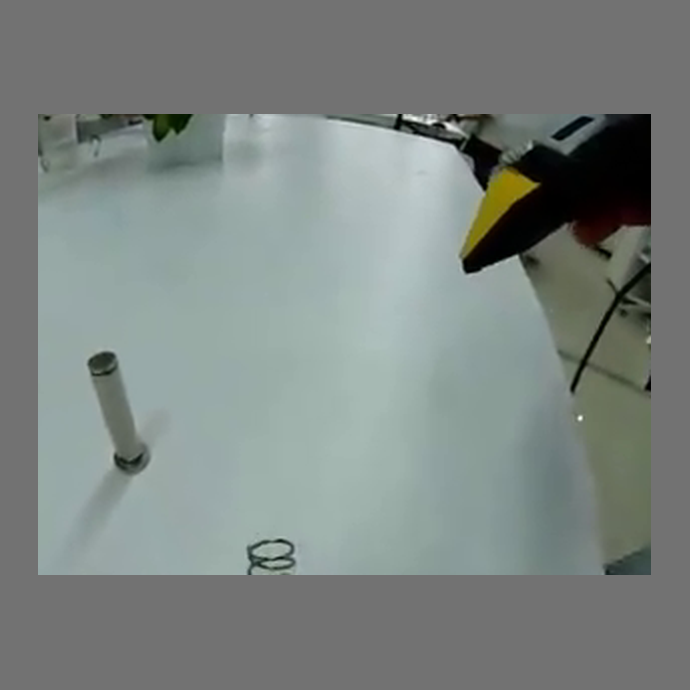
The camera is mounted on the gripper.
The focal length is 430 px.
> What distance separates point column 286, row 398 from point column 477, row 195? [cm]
68.8 centimeters or so.
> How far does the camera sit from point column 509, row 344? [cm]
Maybe 30.9 centimeters.
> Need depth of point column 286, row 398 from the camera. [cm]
Its depth is about 21.8 centimeters.
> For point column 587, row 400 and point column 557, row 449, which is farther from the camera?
Point column 587, row 400, I'd say.
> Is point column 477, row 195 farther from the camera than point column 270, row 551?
yes
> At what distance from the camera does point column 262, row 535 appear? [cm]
It's roughly 15.2 centimeters from the lens.
